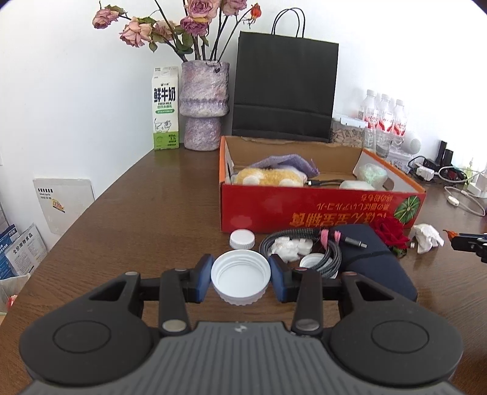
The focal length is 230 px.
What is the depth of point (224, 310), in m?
0.190
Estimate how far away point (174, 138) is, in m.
0.591
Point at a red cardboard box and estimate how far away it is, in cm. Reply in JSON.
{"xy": [259, 209], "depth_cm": 26.7}
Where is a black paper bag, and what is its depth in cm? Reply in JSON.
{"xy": [286, 77], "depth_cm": 49.0}
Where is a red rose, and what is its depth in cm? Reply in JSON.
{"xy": [388, 228], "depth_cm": 25.1}
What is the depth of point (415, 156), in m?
0.617
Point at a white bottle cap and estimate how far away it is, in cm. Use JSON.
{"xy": [242, 239], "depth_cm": 26.5}
